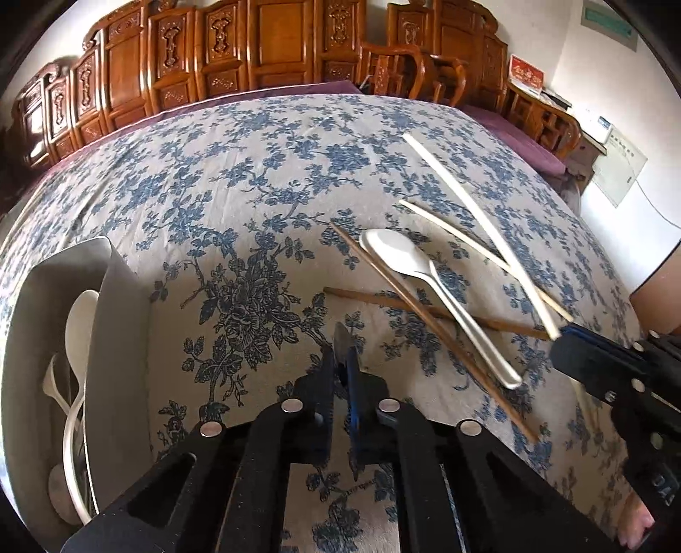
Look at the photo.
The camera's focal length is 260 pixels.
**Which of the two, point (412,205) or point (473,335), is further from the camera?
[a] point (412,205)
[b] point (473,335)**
a

